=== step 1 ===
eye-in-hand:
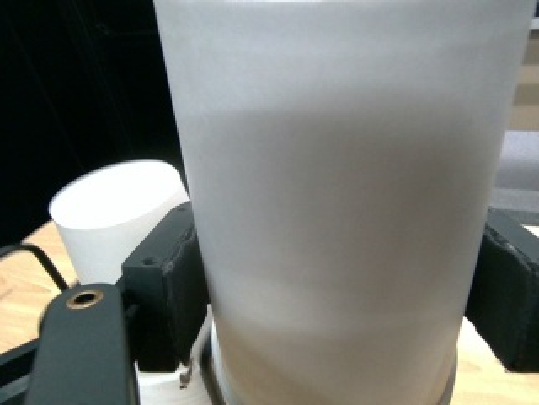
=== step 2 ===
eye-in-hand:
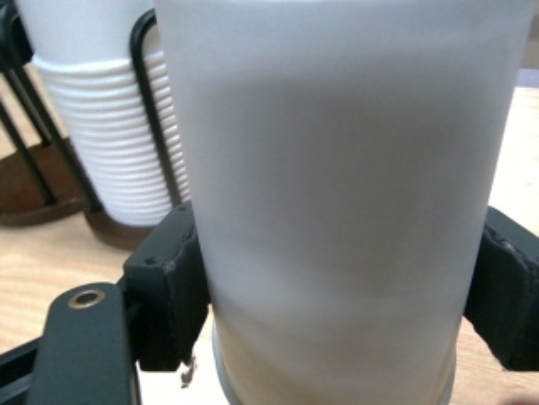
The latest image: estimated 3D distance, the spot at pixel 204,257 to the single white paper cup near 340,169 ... 1.5 inches
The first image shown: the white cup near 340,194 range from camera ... 2.0 inches
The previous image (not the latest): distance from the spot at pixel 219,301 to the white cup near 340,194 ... 1.5 inches
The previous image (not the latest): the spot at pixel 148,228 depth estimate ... 6.0 inches
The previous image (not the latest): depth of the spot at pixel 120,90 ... 52.3 inches
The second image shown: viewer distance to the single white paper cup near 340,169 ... 1.9 inches
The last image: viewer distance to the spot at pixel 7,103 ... 17.4 inches
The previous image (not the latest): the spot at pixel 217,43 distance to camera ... 1.9 inches
